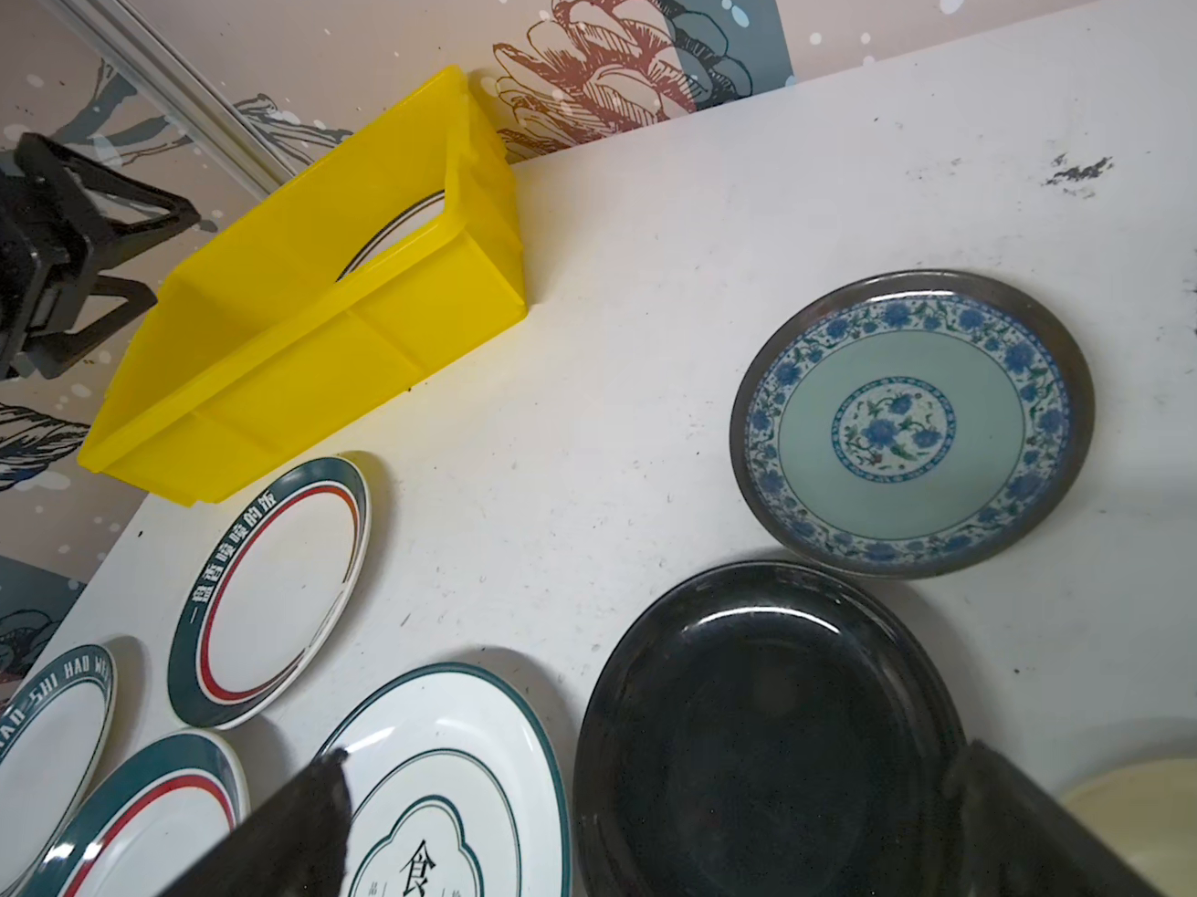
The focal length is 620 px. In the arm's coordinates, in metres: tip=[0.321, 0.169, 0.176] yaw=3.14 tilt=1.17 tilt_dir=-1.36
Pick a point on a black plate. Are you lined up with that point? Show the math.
Black plate: pixel (773, 766)
Spot straight below the gripper: (864, 873)
Gap right in the image ≈ -0.028 m
Gap up in the image ≈ 0.033 m
Image right, in the arm's axes = (cos(yaw), sin(yaw)) = (cos(3.14), sin(3.14)) = (-1.000, 0.002)
Image up, in the arm's axes = (-sin(yaw), cos(yaw)) = (-0.002, -1.000)
Move = gap right · image right + gap up · image up = -0.028 · (-1.000, 0.002) + 0.033 · (-0.002, -1.000) = (0.028, -0.033) m
Target = tip + move = (0.321, 0.169) + (0.028, -0.033) = (0.349, 0.136) m
Distance to move = √(0.028² + (-0.033)²) = 0.043 m
Lined up (within 0.02 m)? 0.043 ≥ 0.02, so no
